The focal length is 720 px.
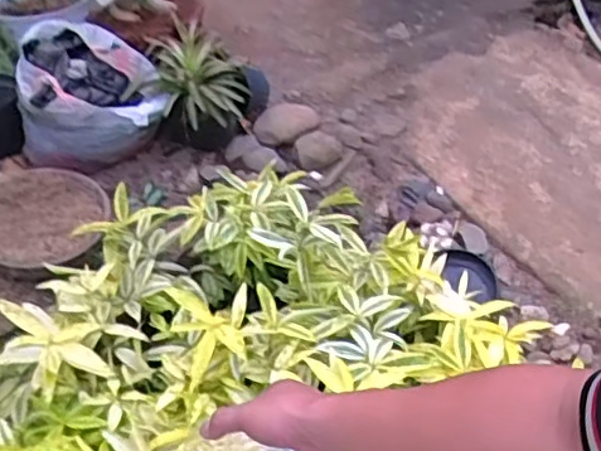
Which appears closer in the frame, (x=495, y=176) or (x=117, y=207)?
(x=117, y=207)

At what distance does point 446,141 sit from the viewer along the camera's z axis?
6.163 ft

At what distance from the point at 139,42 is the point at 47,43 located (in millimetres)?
323

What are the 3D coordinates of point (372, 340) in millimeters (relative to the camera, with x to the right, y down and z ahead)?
(123, 196, 1212)

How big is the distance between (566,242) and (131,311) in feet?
3.154

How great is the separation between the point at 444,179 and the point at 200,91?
24.92 inches

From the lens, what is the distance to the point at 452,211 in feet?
5.751

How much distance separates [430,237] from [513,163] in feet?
1.135

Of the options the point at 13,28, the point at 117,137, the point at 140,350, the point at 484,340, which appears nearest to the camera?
the point at 484,340

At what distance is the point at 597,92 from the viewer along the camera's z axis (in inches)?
75.36

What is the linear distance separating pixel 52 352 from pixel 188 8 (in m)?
1.363

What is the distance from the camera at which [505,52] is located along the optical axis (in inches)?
83.99

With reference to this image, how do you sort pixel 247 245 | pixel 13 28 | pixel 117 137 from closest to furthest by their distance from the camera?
pixel 247 245, pixel 117 137, pixel 13 28

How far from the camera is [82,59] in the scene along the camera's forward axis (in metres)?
1.733

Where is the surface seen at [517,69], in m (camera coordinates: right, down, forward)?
(0.634, -0.455, 2.077)

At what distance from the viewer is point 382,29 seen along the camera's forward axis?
235.7 cm

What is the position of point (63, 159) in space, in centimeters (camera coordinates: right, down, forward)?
(-55.4, -15.4, 176.6)

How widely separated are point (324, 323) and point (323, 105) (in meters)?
0.920

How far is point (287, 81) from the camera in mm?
2160

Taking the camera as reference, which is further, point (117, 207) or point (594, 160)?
point (594, 160)

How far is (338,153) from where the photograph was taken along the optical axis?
187.5 centimetres

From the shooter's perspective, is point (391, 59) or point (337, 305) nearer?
point (337, 305)

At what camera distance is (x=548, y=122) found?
1.875 m
